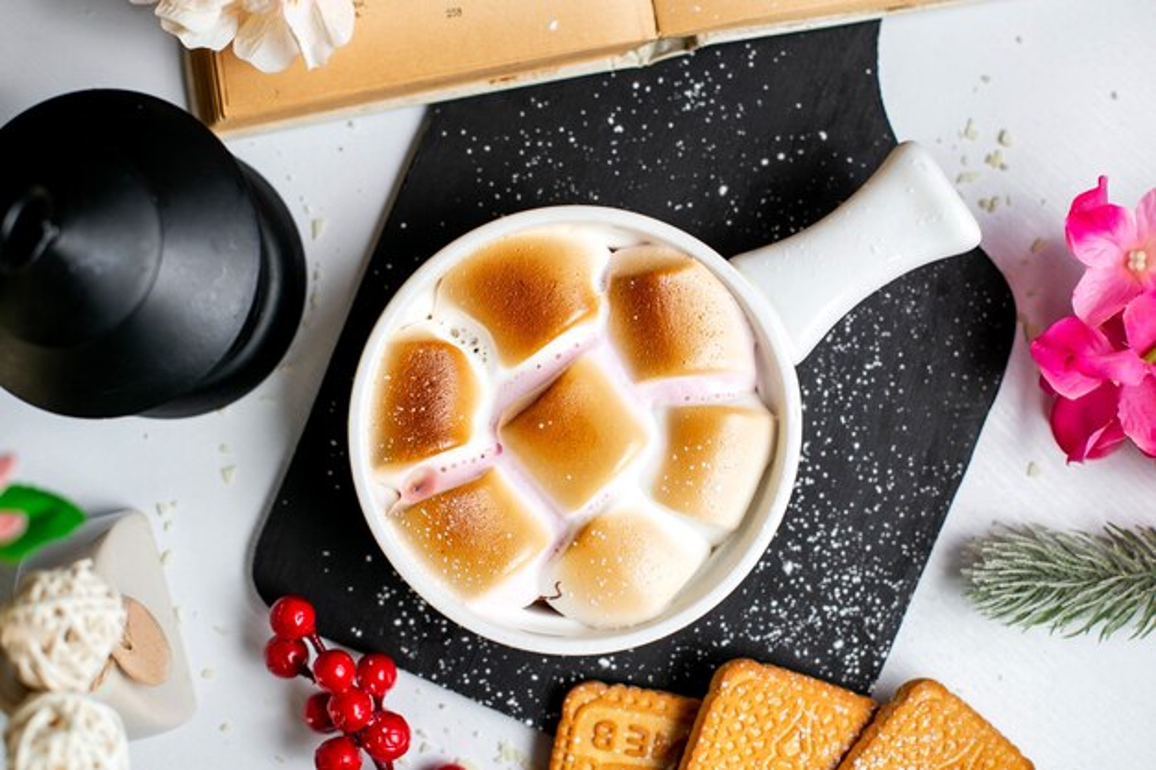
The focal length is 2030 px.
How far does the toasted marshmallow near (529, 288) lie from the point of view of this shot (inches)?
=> Around 21.1 inches.
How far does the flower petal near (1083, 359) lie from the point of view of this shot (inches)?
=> Around 21.9 inches.
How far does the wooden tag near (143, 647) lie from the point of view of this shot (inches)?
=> Around 20.7 inches.
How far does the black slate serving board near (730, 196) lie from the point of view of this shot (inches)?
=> Around 22.7 inches.
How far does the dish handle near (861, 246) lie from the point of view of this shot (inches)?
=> Around 21.5 inches.
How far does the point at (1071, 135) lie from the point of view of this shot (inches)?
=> Around 23.1 inches.
